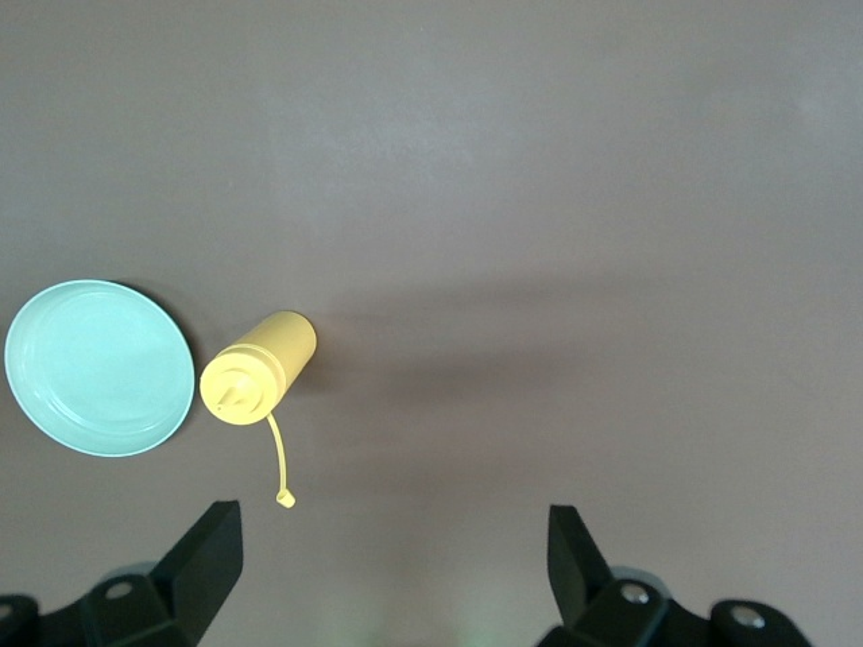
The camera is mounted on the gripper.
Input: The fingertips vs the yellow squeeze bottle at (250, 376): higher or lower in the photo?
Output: The fingertips are lower in the photo.
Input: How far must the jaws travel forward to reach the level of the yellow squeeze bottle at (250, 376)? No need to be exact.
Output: The yellow squeeze bottle at (250, 376): 25cm.
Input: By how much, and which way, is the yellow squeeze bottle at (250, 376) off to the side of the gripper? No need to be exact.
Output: 13cm left, more or less.
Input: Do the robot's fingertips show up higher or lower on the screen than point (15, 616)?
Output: The robot's fingertips are higher in the camera image.
